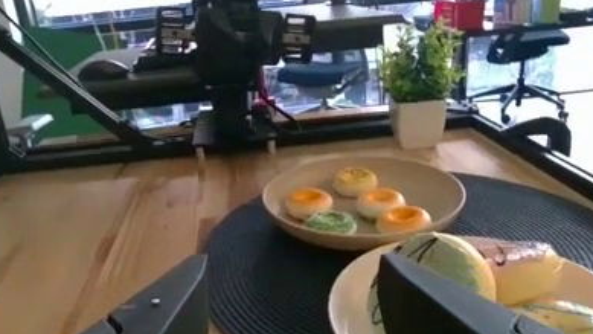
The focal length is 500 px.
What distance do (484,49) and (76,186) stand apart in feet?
11.035

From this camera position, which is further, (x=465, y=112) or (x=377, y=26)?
(x=377, y=26)

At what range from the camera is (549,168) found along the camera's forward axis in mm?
604

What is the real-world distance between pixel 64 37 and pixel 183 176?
250.6 cm

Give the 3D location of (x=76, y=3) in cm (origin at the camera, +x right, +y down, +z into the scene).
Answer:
(-144.4, -107.1, 317.0)

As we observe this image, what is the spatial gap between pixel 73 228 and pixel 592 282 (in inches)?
19.28

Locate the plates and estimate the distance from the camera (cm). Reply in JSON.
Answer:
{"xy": [371, 241], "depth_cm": 42.4}

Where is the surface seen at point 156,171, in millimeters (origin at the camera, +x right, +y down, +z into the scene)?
(-200, 7, 689)

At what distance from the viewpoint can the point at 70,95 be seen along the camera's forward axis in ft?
2.276

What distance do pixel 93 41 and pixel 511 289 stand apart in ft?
9.795

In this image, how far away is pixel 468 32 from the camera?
95.79 inches

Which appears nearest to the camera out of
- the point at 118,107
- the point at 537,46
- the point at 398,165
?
the point at 398,165

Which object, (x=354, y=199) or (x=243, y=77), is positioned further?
(x=243, y=77)

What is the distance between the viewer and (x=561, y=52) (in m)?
3.586

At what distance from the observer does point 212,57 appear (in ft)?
1.780

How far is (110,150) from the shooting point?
73.5 cm

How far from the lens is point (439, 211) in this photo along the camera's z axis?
0.499m

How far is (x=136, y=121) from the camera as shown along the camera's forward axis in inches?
39.89
